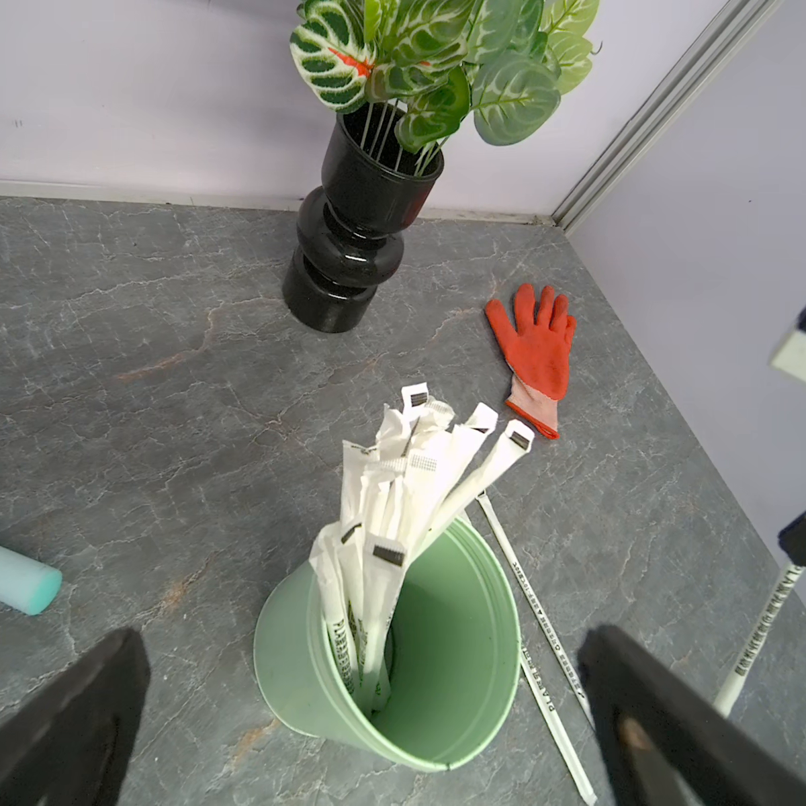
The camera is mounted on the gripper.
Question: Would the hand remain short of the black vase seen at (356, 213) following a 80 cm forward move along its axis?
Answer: No

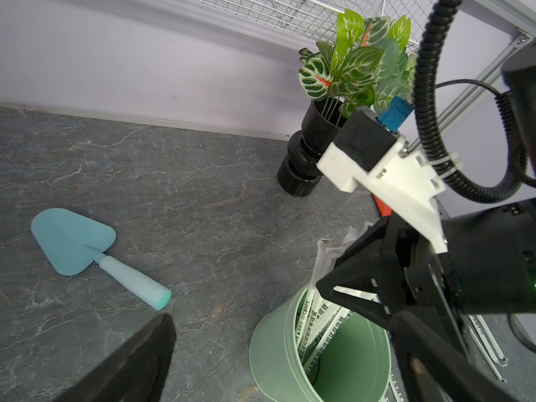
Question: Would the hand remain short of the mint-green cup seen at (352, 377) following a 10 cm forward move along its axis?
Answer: No

